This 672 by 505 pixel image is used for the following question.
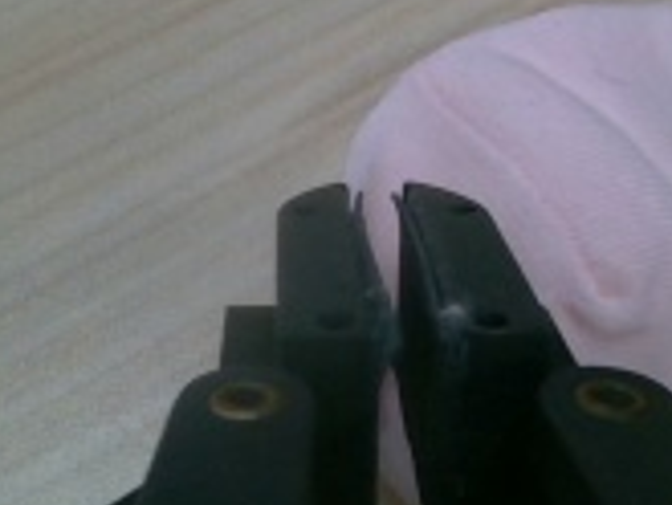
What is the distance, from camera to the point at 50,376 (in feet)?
0.388

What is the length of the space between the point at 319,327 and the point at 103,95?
0.071m

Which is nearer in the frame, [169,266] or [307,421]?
[307,421]

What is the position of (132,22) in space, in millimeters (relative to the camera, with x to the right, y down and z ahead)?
(-33, -37, 138)

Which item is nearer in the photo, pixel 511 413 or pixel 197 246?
pixel 511 413

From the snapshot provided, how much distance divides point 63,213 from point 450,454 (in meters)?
0.072

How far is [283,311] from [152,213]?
53 mm

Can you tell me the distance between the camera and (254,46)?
13.9cm

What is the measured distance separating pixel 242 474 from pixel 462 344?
0.079 ft

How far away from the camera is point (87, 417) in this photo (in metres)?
0.117

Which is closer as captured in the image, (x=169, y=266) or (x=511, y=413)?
(x=511, y=413)

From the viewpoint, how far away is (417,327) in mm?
88

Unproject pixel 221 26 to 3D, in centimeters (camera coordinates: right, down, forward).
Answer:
(-1.8, -3.6, 13.9)

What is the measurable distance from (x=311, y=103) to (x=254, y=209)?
0.79 inches

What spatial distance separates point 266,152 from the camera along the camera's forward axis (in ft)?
0.436

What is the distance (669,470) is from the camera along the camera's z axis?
2.54 inches

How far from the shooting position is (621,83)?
0.443 feet

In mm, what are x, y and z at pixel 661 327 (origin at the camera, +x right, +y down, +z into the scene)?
(41, 9, 115)

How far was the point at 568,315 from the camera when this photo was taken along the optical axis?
11.4 centimetres

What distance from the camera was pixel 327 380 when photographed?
78 millimetres

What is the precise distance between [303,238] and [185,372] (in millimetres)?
37
